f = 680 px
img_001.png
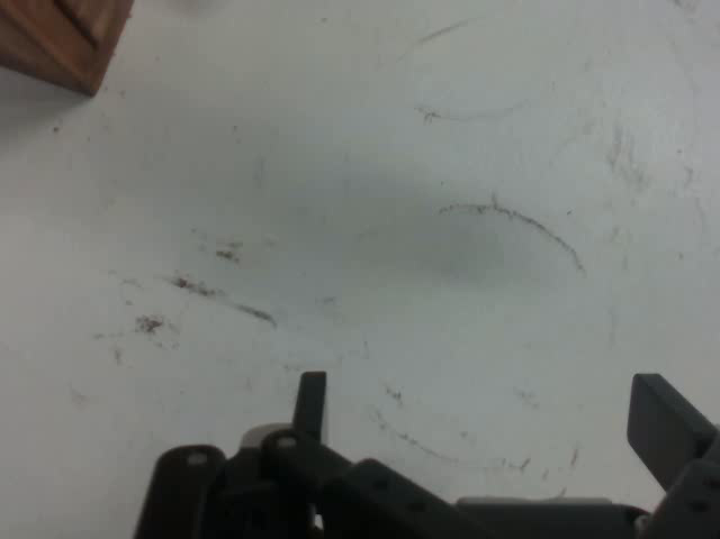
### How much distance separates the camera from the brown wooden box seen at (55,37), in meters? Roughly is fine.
0.26

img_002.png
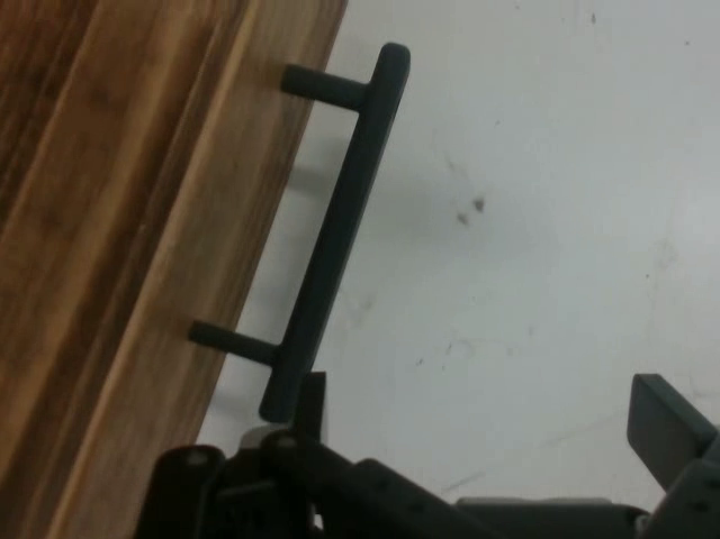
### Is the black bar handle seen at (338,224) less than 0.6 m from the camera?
Yes

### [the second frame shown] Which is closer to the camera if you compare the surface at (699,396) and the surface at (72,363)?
surface at (72,363)

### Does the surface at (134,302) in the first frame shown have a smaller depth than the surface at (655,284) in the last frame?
Yes

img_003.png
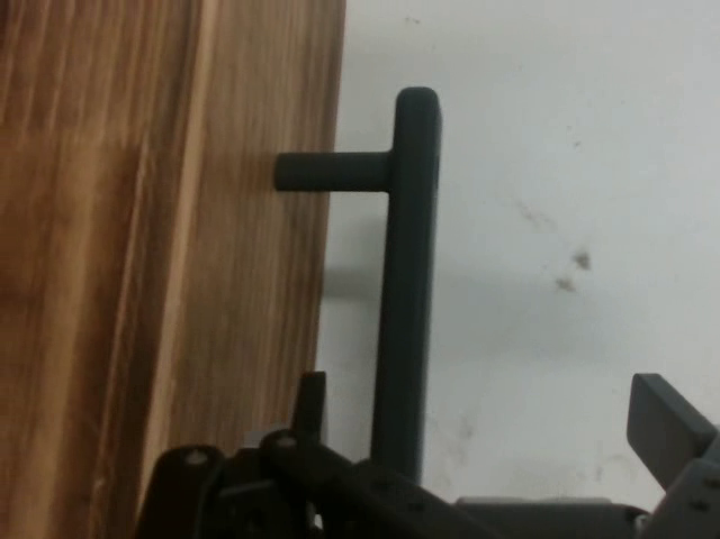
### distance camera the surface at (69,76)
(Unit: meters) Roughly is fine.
0.17

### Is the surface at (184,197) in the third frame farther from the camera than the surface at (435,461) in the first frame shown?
No

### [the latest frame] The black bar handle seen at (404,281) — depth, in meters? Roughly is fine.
0.21

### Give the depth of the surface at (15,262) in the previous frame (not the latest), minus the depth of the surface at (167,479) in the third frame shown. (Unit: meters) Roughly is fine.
0.12

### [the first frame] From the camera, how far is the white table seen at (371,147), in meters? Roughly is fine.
0.31

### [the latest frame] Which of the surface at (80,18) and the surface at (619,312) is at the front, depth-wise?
surface at (80,18)

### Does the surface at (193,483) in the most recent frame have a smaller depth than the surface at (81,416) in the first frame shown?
Yes

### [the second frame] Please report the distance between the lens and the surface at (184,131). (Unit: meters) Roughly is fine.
0.25

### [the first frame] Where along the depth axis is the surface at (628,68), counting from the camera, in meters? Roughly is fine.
0.31

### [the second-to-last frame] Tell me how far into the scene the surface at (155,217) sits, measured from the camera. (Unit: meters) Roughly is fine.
0.24

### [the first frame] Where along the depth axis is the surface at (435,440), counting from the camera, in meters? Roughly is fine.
0.30

